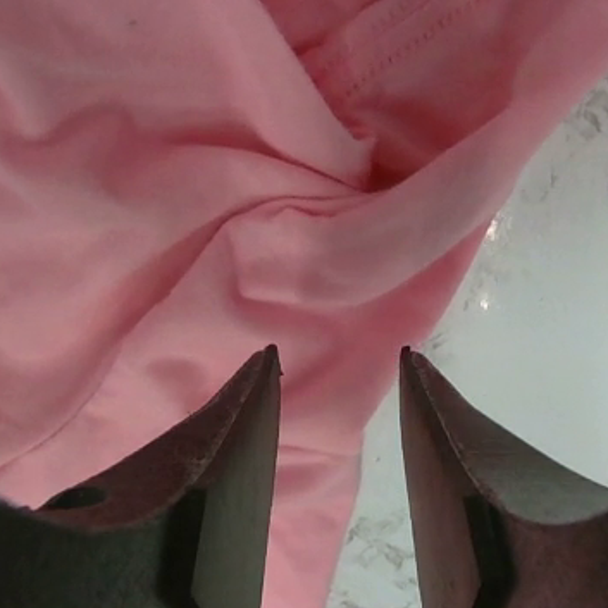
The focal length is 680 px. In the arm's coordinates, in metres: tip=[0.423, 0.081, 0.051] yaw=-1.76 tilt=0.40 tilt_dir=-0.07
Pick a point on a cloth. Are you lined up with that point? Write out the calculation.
Cloth: at (148, 117)
Spot straight below the gripper: (343, 310)
Error right in the picture ≈ -0.041 m
Error up in the picture ≈ 0.051 m
Picture right, in the arm's axes = (cos(yaw), sin(yaw)) = (cos(-1.76), sin(-1.76)) = (-0.188, -0.982)
Picture up, in the arm's axes = (-sin(yaw), cos(yaw)) = (0.982, -0.188)
Move = error right × picture right + error up × picture up = -0.041 × (-0.188, -0.982) + 0.051 × (0.982, -0.188) = (0.058, 0.031) m
Goal = tip + move = (0.423, 0.081) + (0.058, 0.031) = (0.481, 0.112) m
Distance to move = √(0.058² + 0.031²) = 0.066 m
Lined up (within 0.02 m)? 0.066 ≥ 0.02, so no
